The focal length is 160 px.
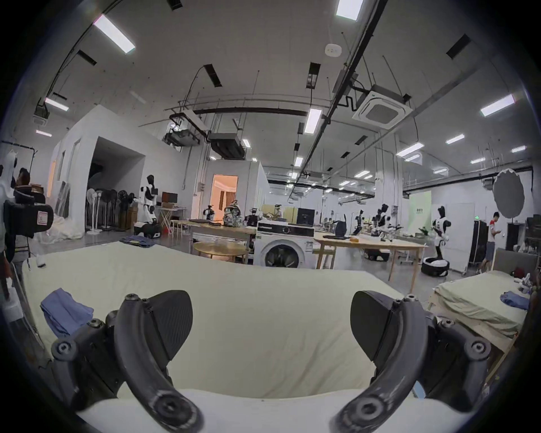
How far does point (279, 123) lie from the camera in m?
6.735

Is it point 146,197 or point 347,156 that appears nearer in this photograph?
point 146,197

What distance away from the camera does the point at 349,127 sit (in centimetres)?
603.9

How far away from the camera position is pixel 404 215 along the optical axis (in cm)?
523.4

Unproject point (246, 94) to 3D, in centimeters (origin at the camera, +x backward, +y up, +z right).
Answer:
(-468.5, 442.8, -87.3)

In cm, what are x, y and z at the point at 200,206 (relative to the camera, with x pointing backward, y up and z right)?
(-656.2, 45.4, -305.4)

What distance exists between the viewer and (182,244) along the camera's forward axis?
3.398 meters

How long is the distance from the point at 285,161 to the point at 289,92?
14.618 ft

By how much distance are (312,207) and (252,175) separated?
155.53 inches

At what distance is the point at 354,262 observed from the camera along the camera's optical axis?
3806 mm

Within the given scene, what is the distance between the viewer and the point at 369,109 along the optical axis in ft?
7.869

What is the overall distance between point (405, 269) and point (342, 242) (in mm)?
2938

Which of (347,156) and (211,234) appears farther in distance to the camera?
(347,156)

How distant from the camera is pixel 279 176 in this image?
29.394 ft

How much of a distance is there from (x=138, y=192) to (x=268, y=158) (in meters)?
6.929

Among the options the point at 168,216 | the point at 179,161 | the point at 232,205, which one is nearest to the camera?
the point at 232,205

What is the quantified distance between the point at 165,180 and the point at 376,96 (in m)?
6.751

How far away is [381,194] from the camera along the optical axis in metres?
5.701

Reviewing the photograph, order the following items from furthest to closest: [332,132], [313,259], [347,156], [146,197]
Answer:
[347,156]
[332,132]
[146,197]
[313,259]

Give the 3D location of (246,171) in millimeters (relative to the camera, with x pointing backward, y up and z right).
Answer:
(-6655, 1947, -1009)

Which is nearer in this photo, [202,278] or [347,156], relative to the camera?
[202,278]

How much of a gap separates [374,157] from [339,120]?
2649 millimetres

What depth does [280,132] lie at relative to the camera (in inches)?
297.10
